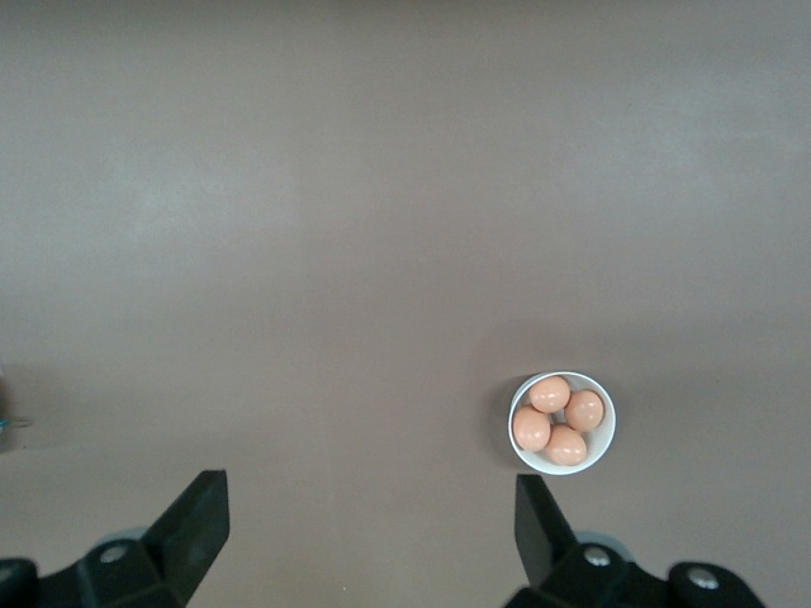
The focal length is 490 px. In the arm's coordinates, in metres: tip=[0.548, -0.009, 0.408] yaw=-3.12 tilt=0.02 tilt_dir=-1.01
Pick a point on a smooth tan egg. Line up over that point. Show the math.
Smooth tan egg: at (584, 412)
Spot straight below the gripper: (399, 322)
Gap right in the picture ≈ 0.204 m
Gap up in the picture ≈ -0.096 m
Picture right, in the arm's axes = (cos(yaw), sin(yaw)) = (cos(-3.12), sin(-3.12)) = (-1.000, -0.022)
Picture up, in the arm's axes = (-sin(yaw), cos(yaw)) = (0.022, -1.000)
Move = gap right · picture right + gap up · picture up = 0.204 · (-1.000, -0.022) + (-0.096) · (0.022, -1.000) = (-0.206, 0.092) m
Goal = tip + move = (0.548, -0.009) + (-0.206, 0.092) = (0.342, 0.083) m
Length of the move = √((-0.206)² + 0.092²) = 0.226 m
Lined up before the move (within 0.02 m)? 0.226 ≥ 0.02, so no
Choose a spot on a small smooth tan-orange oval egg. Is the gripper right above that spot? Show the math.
Small smooth tan-orange oval egg: at (550, 393)
Spot straight below the gripper: (399, 322)
Gap right in the picture ≈ 0.164 m
Gap up in the picture ≈ -0.074 m
Picture right, in the arm's axes = (cos(yaw), sin(yaw)) = (cos(-3.12), sin(-3.12)) = (-1.000, -0.022)
Picture up, in the arm's axes = (-sin(yaw), cos(yaw)) = (0.022, -1.000)
Move = gap right · picture right + gap up · picture up = 0.164 · (-1.000, -0.022) + (-0.074) · (0.022, -1.000) = (-0.166, 0.070) m
Goal = tip + move = (0.548, -0.009) + (-0.166, 0.070) = (0.382, 0.061) m
Length of the move = √((-0.166)² + 0.070²) = 0.180 m
Lined up (within 0.02 m)? 0.180 ≥ 0.02, so no
